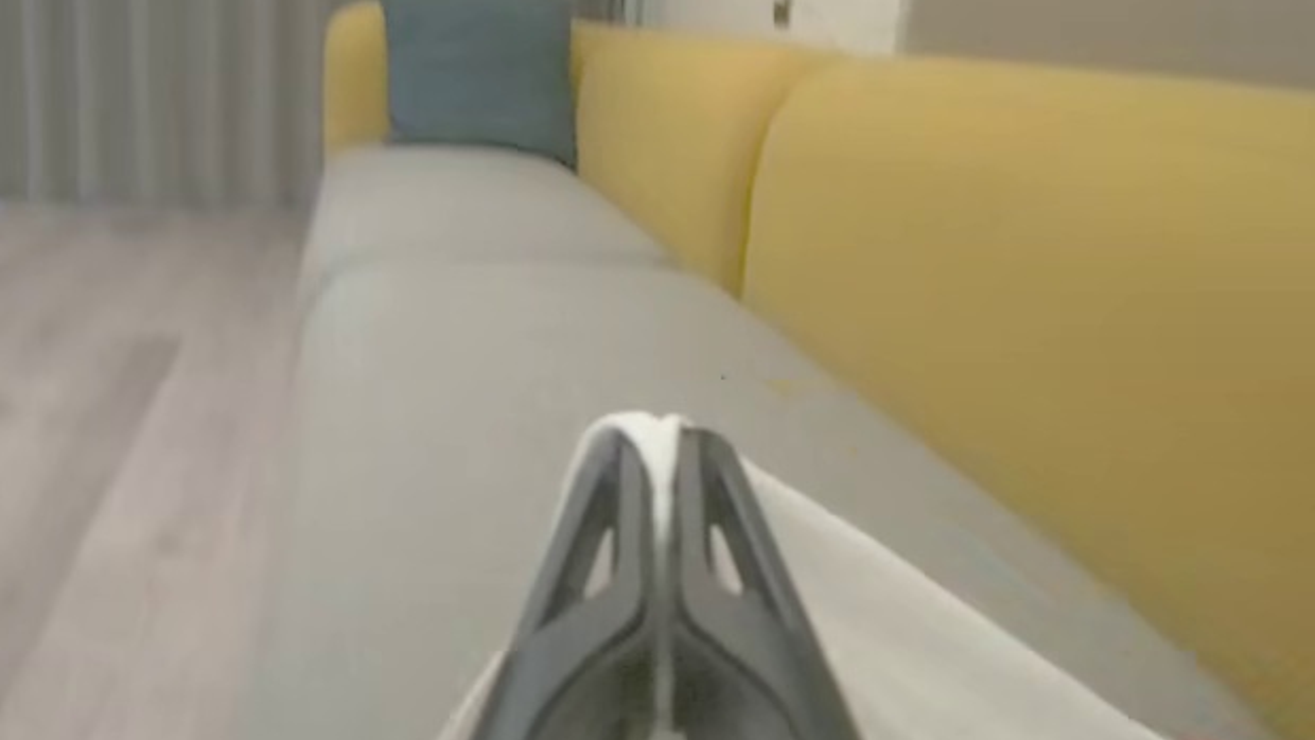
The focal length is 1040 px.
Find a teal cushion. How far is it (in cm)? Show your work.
Pixel: (478, 34)
Opposite edges: (389, 73), (567, 73)
Span in the image = 567 - 389 = 178 px
Real span ≈ 42.7 cm
Depth = focal length * real span / span in the image = 1040 * 42.7 / 178 = 249.5 cm
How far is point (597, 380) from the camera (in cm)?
95.3
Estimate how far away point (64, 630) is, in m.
1.129
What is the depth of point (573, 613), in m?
0.080
